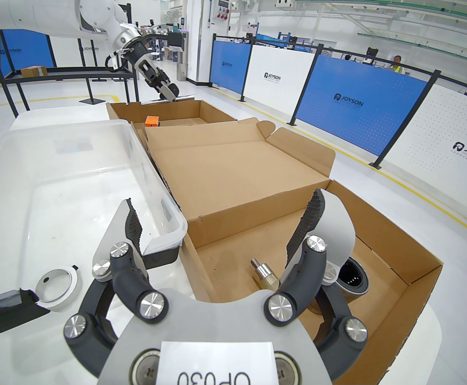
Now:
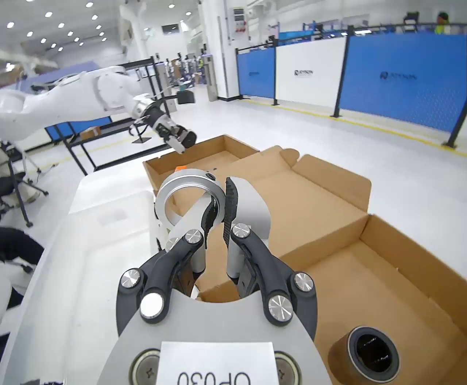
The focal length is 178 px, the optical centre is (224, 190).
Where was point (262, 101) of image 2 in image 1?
[230, 94]
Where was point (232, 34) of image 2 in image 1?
[213, 18]
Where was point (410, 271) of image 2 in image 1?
[356, 225]
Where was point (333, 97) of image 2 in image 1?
[292, 107]
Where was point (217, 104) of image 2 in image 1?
[186, 85]
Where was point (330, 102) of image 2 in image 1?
[289, 110]
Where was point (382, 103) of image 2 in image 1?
[331, 121]
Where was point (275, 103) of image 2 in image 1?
[241, 99]
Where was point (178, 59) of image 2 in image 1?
[150, 26]
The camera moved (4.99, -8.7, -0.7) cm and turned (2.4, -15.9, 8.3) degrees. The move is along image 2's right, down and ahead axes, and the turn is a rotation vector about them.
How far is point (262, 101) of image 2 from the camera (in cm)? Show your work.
In image 1: (230, 94)
Lens distortion: small
With the camera's turn undone = (230, 94) rotated by (-2.4, 15.9, -8.3) degrees = (266, 97)
Parallax in x = 266 − 262 = 4 px, too small to triangulate
Estimated depth ≈ 391.9 cm
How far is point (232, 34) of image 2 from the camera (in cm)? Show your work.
In image 1: (213, 18)
Lens distortion: too large to triangulate
Estimated depth ≈ 374.2 cm
